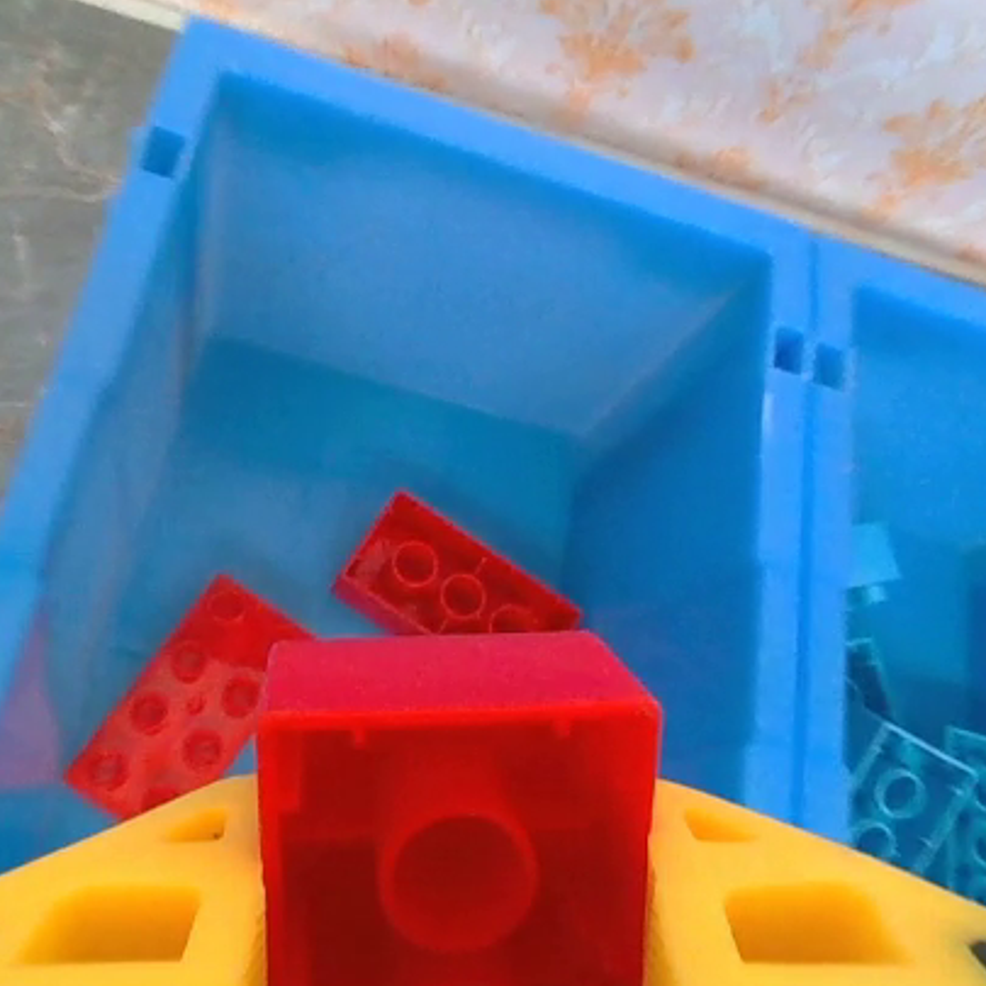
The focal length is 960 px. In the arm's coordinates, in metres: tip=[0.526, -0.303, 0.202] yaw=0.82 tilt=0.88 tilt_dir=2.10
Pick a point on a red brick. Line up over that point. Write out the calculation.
Red brick: pixel (458, 831)
Spot straight below the gripper: (453, 833)
Error right in the image ≈ -0.006 m
Error up in the image ≈ 0.000 m
Image right, in the arm's axes = (cos(yaw), sin(yaw)) = (cos(0.82), sin(0.82)) = (0.682, 0.731)
Image up, in the arm's axes = (-sin(yaw), cos(yaw)) = (-0.731, 0.682)
Move = error right · image right + error up · image up = -0.006 · (0.682, 0.731) + 0.000 · (-0.731, 0.682) = (-0.004, -0.004) m
New position = tip + move = (0.526, -0.303) + (-0.004, -0.004) = (0.522, -0.307) m
Distance to move = √((-0.004)² + (-0.004)²) = 0.006 m
Already lined up (within 0.02 m)? 0.006 < 0.02, so yes
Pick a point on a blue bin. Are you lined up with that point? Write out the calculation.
Blue bin: pixel (139, 332)
Spot straight below the gripper: (453, 833)
Error right in the image ≈ -0.038 m
Error up in the image ≈ 0.093 m
Image right, in the arm's axes = (cos(yaw), sin(yaw)) = (cos(0.82), sin(0.82)) = (0.682, 0.731)
Image up, in the arm's axes = (-sin(yaw), cos(yaw)) = (-0.731, 0.682)
Move = error right · image right + error up · image up = -0.038 · (0.682, 0.731) + 0.093 · (-0.731, 0.682) = (-0.094, 0.036) m
New position = tip + move = (0.526, -0.303) + (-0.094, 0.036) = (0.432, -0.267) m
Distance to move = √((-0.094)² + 0.036²) = 0.101 m
Lined up (within 0.02 m)? 0.101 ≥ 0.02, so no
